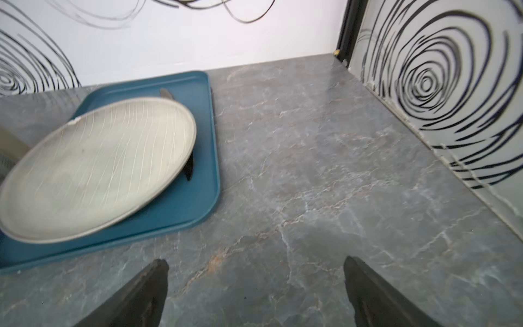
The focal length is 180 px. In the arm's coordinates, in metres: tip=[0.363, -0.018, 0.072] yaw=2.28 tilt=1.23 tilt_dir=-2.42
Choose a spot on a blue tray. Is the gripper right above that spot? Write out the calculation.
Blue tray: pixel (184, 205)
Where the gripper would land: (259, 294)
Offset right in the image ≈ -0.076 m
Offset up in the image ≈ 0.072 m
Image right, in the arm's axes = (cos(yaw), sin(yaw)) = (cos(2.28), sin(2.28)) = (-0.651, 0.759)
Image up, in the arm's axes = (-sin(yaw), cos(yaw)) = (-0.759, -0.651)
Move = offset right × image right + offset up × image up = -0.076 × (-0.651, 0.759) + 0.072 × (-0.759, -0.651) = (-0.005, -0.105) m
New position = tip + move = (0.363, -0.018) + (-0.005, -0.105) = (0.358, -0.123) m
Distance to move = √((-0.005)² + (-0.105)²) = 0.105 m
Lined up (within 0.02 m)? 0.105 ≥ 0.02, so no
